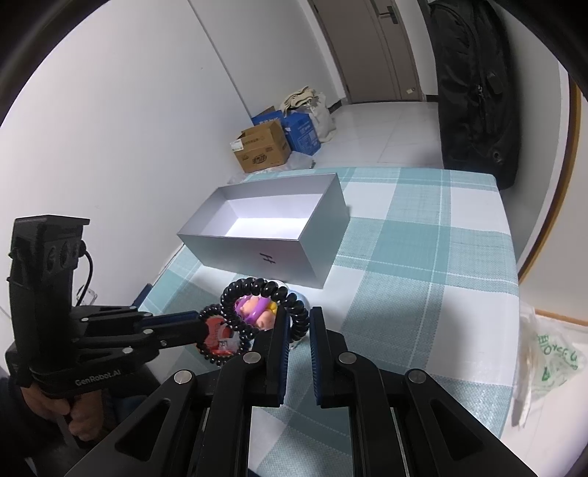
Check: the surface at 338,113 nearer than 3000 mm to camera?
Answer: yes
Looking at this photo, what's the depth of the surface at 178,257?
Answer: 33.5 cm
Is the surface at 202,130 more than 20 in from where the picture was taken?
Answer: yes
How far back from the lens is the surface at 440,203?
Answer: 22.1 cm
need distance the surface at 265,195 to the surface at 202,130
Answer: 107.0 cm
